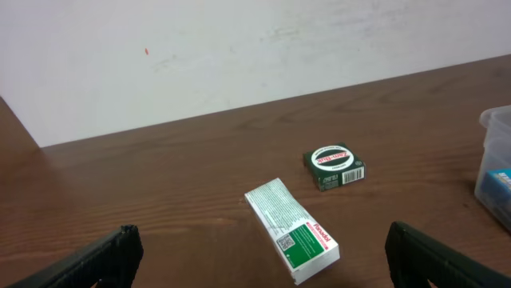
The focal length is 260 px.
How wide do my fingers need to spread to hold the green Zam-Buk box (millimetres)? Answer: 65
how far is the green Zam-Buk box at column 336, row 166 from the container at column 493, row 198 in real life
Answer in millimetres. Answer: 156
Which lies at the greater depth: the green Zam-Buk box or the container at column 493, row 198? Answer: green Zam-Buk box
